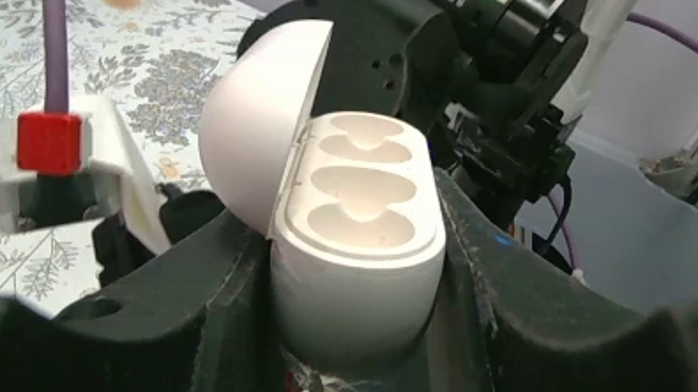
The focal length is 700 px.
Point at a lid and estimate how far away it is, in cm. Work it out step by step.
Pixel: (258, 106)
Endpoints: (209, 95), (302, 130)
Span in pixels = sqrt((302 - 209)**2 + (130 - 95)**2) = 99 px
Actual span ~ 1.4 cm
Depth = focal length * actual span / span in pixels = 700 * 1.4 / 99 = 9.9 cm
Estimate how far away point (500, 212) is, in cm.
54.5
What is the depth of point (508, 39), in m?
0.270
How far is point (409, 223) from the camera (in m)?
0.096
